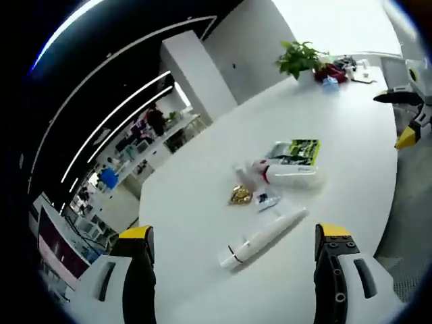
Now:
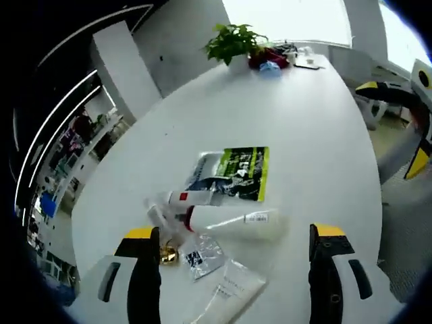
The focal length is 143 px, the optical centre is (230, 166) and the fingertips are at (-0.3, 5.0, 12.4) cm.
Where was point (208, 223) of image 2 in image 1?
[277, 173]
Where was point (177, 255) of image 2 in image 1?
[250, 197]
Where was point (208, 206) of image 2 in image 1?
[279, 165]
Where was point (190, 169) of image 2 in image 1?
[267, 150]
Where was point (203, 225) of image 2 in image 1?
[274, 173]
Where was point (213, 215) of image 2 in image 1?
[281, 169]
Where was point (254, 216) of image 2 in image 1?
[306, 171]
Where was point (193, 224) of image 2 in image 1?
[268, 173]
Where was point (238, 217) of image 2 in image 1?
[296, 169]
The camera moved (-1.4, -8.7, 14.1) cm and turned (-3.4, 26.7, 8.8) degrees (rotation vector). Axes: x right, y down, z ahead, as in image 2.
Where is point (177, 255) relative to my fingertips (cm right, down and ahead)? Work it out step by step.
In image 1: (250, 197)
Lens distortion: too large to triangulate
Depth by eye ≈ 18.9 cm
Right of the camera ≈ -8.7 cm
Down from the camera ≈ 14.5 cm
Offset = (right, down, depth) − fingertips = (-8.7, 14.5, 18.9) − (-0.3, 5.0, 12.4) = (-8.4, 9.5, 6.5) cm
If I closed now, would that point be between the fingertips? no
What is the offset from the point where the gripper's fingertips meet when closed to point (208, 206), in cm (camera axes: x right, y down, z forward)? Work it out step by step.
In image 1: (279, 165)
Lens distortion: small
With the camera's turn undone = (279, 165) rotated by (3.4, -26.7, -8.8) degrees = (209, 154)
Shift in y = 154 − 206 = -52 px
Pixels from centre = 154 − 166 = -12 px
Depth = (focal length × move down − pixels from centre × move ahead) ÷ shift = (143 × (-8.7) − (-12) × 14.1) ÷ (-52) = (-1244.1 − (-169.2)) ÷ (-52) = -1074.9 ÷ (-52) = 20.7 cm
Right of the camera = (x − centre x) × depth ÷ focal length = (208 − 230) × 20.7 ÷ 143 = -3.2 cm
Down from the camera = (y − centre y) × depth ÷ focal length = (206 − 166) × 20.7 ÷ 143 = 5.8 cm
Offset = (right, down, depth) − fingertips = (-3.2, 5.8, 20.7) − (-0.3, 5.0, 12.4) = (-2.9, 0.8, 8.3) cm
If I closed now, would that point be between the fingertips? no
